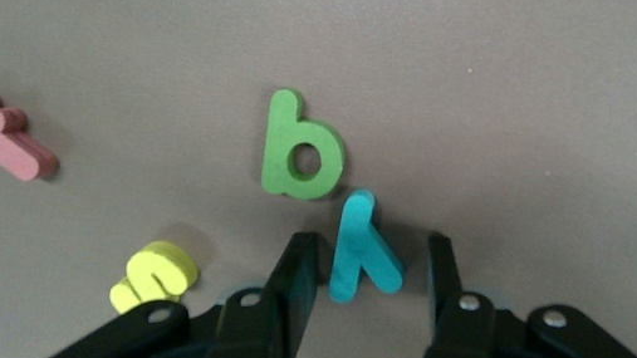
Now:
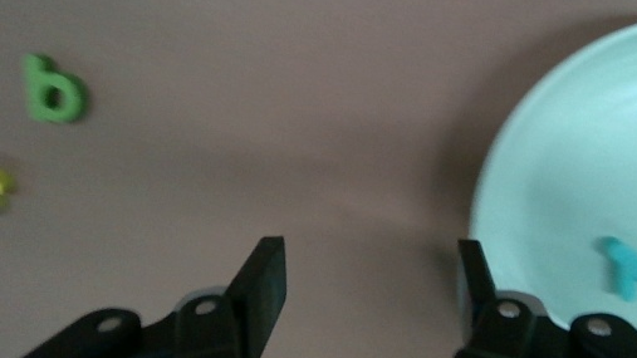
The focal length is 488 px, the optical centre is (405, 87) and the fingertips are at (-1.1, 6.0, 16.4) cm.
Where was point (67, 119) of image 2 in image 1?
[315, 193]
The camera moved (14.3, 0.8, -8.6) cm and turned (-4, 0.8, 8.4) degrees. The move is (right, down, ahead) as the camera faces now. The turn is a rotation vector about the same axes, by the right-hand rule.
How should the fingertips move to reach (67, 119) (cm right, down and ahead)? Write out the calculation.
In image 1: (315, 193)
Lens distortion: small
With the camera's turn undone = (315, 193) rotated by (4, -0.8, -8.4) degrees = (323, 170)
Disparity in x = 323 - 67 = 256 px
Pixels from centre = 323 - 405 = -82 px
Depth = (focal length * move right - pixels from centre * move ahead) / disparity = (488 * 14.3 - (-82) * (-8.6)) / 256 = (6978.4 - 705.2) / 256 = 6273.2 / 256 = 24.5 cm
Right of the camera ~ -17.2 cm
Down from the camera ~ 1.6 cm
Offset = (right, down, depth) - fingertips = (-17.2, 1.6, 24.5) - (-1.1, 6.0, 16.4) = (-16.1, -4.4, 8.1) cm
Between the fingers? no
